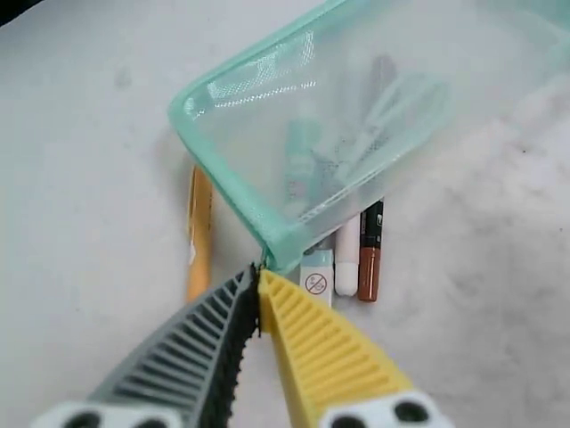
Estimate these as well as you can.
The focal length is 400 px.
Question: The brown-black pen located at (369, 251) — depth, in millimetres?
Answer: approximately 195 millimetres

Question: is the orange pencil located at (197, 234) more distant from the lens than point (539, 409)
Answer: yes

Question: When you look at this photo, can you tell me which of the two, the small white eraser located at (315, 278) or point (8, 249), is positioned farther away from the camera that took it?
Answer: point (8, 249)

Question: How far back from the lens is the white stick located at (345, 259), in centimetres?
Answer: approximately 19.4 centimetres

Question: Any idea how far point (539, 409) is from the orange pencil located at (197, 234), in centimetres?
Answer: approximately 17.4 centimetres

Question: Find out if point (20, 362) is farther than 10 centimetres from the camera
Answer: yes

